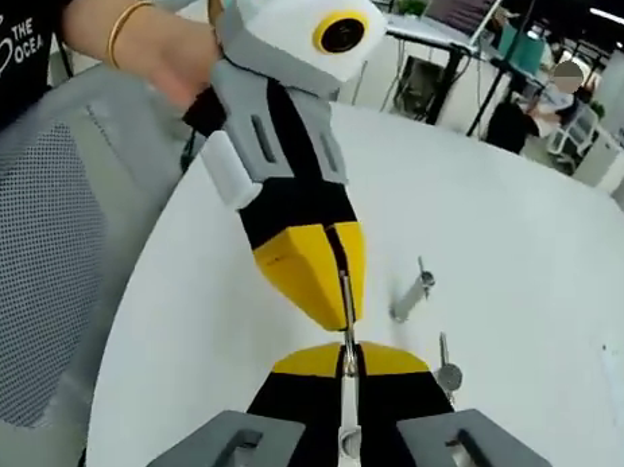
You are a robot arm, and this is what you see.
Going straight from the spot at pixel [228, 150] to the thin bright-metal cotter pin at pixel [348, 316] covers 8 centimetres.
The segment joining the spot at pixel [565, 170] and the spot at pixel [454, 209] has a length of 349 centimetres.
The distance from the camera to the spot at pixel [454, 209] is 35 centimetres.
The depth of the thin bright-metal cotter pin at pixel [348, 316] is 12 centimetres.
